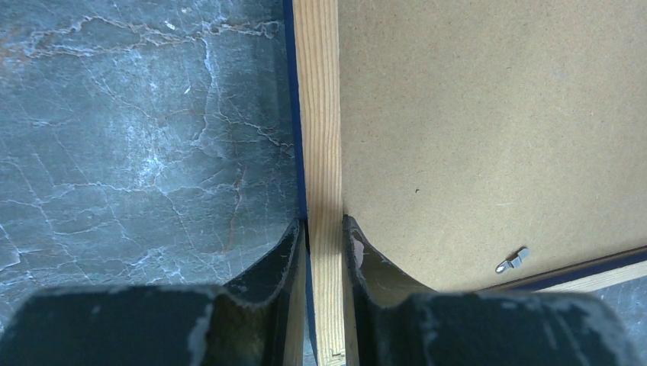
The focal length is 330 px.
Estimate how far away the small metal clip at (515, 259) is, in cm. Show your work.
True size ≈ 2.3 cm
Edges: (498, 273), (528, 250)
Size in pixels = √((528 - 498)² + (273 - 250)²) = 38 px
Depth = focal length × true size / size in pixels = 330 × 2.3 / 38 = 20.0 cm
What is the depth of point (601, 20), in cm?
14.9
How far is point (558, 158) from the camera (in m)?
0.175
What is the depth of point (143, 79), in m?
0.115
